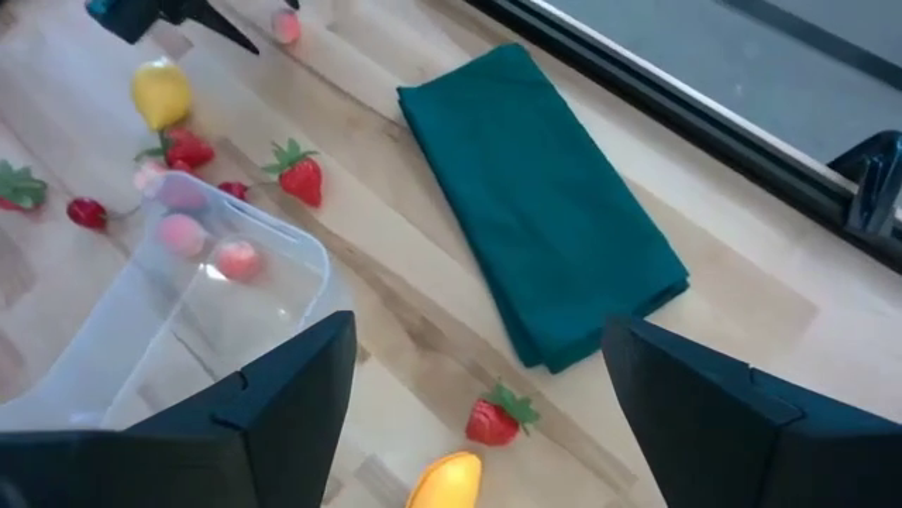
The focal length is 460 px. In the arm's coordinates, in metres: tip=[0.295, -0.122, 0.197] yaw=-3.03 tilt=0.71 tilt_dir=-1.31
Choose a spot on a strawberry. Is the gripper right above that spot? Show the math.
Strawberry: pixel (502, 414)
Where the gripper would land: (504, 385)
Gap right in the picture ≈ -0.002 m
Gap up in the picture ≈ -0.018 m
Picture right, in the arm's axes = (cos(yaw), sin(yaw)) = (cos(-3.03), sin(-3.03)) = (-0.994, -0.111)
Picture up, in the arm's axes = (-sin(yaw), cos(yaw)) = (0.111, -0.994)
Move = gap right * picture right + gap up * picture up = -0.002 * (-0.994, -0.111) + (-0.018) * (0.111, -0.994) = (0.000, 0.018) m
Goal = tip + move = (0.295, -0.122) + (0.000, 0.018) = (0.295, -0.104) m
Distance to move = sqrt(0.000^2 + 0.018^2) = 0.018 m
Lined up (within 0.02 m)? 0.018 < 0.02, so yes
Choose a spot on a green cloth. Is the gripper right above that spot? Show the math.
Green cloth: pixel (581, 265)
Where the gripper would land: (504, 385)
Gap right in the picture ≈ 0.055 m
Gap up in the picture ≈ 0.077 m
Picture right, in the arm's axes = (cos(yaw), sin(yaw)) = (cos(-3.03), sin(-3.03)) = (-0.994, -0.111)
Picture up, in the arm's axes = (-sin(yaw), cos(yaw)) = (0.111, -0.994)
Move = gap right * picture right + gap up * picture up = 0.055 * (-0.994, -0.111) + 0.077 * (0.111, -0.994) = (-0.046, -0.083) m
Goal = tip + move = (0.295, -0.122) + (-0.046, -0.083) = (0.249, -0.205) m
Distance to move = sqrt((-0.046)^2 + (-0.083)^2) = 0.095 m
Lined up (within 0.02 m)? 0.095 >= 0.02, so no
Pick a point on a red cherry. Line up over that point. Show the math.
Red cherry: pixel (86, 212)
Where the gripper would land: (504, 385)
Gap right in the picture ≈ -0.315 m
Gap up in the picture ≈ 0.127 m
Picture right, in the arm's axes = (cos(yaw), sin(yaw)) = (cos(-3.03), sin(-3.03)) = (-0.994, -0.111)
Picture up, in the arm's axes = (-sin(yaw), cos(yaw)) = (0.111, -0.994)
Move = gap right * picture right + gap up * picture up = -0.315 * (-0.994, -0.111) + 0.127 * (0.111, -0.994) = (0.327, -0.091) m
Goal = tip + move = (0.295, -0.122) + (0.327, -0.091) = (0.622, -0.213) m
Distance to move = sqrt(0.327^2 + (-0.091)^2) = 0.339 m
Lined up before moving (within 0.02 m)? 0.339 >= 0.02, so no
